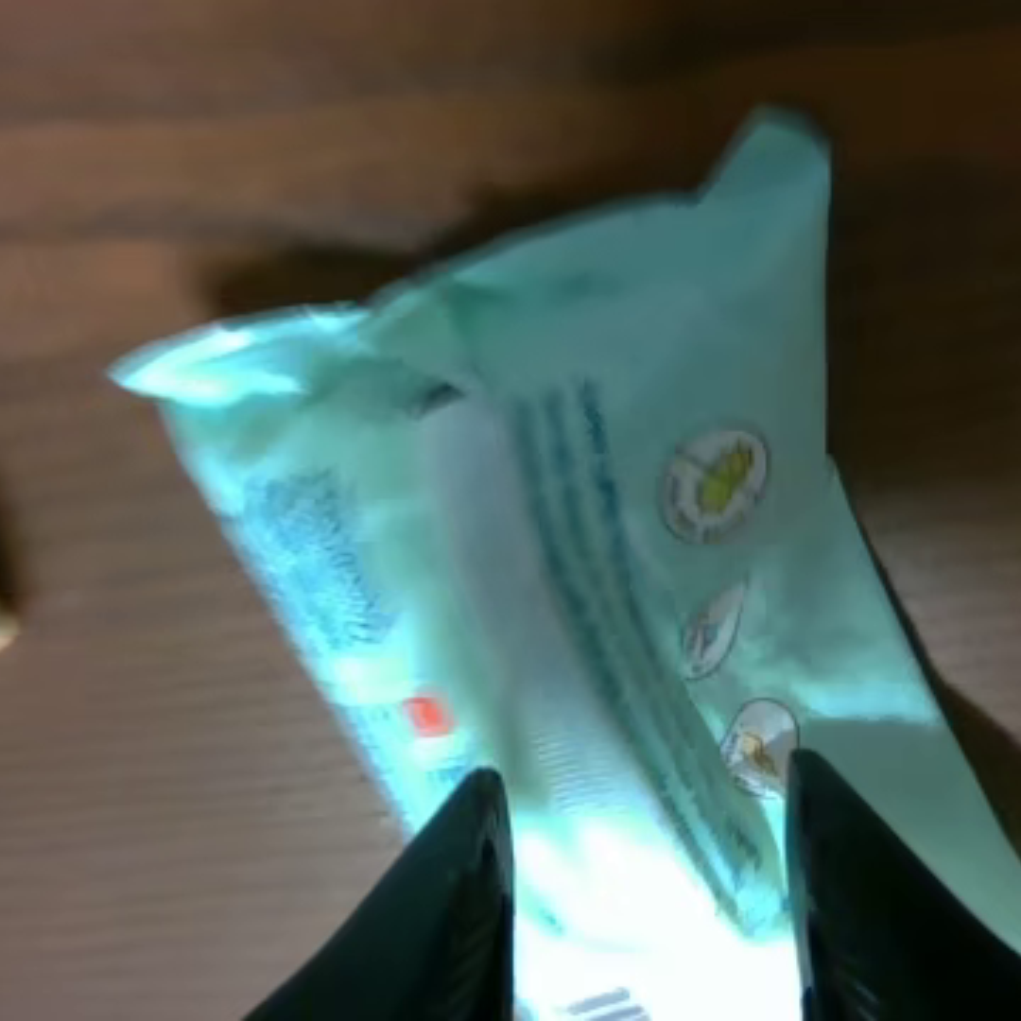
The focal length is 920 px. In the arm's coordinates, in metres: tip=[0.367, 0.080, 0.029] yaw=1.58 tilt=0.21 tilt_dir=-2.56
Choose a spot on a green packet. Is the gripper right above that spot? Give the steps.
Green packet: at (506, 458)
Where the gripper would land: (640, 746)
Offset right in the image ≈ -0.016 m
Offset up in the image ≈ 0.036 m
Image right, in the arm's axes = (cos(yaw), sin(yaw)) = (cos(1.58), sin(1.58)) = (-0.009, 1.000)
Image up, in the arm's axes = (-sin(yaw), cos(yaw)) = (-1.000, -0.009)
Move = offset right × image right + offset up × image up = -0.016 × (-0.009, 1.000) + 0.036 × (-1.000, -0.009) = (-0.036, -0.016) m
Goal = tip + move = (0.367, 0.080) + (-0.036, -0.016) = (0.331, 0.064) m
Distance to move = √((-0.036)² + (-0.016)²) = 0.039 m
Lined up (within 0.02 m)? 0.039 ≥ 0.02, so no
